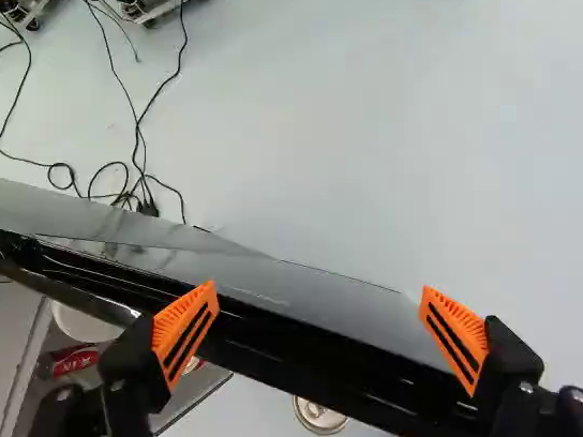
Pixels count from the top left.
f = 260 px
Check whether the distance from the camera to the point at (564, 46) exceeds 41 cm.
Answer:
yes
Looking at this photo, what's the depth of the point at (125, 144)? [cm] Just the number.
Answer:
133.6
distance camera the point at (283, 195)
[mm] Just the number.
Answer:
1055
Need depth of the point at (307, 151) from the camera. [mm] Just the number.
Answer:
1062
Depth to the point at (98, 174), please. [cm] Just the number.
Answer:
135.1
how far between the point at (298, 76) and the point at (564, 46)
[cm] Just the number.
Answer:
101.5
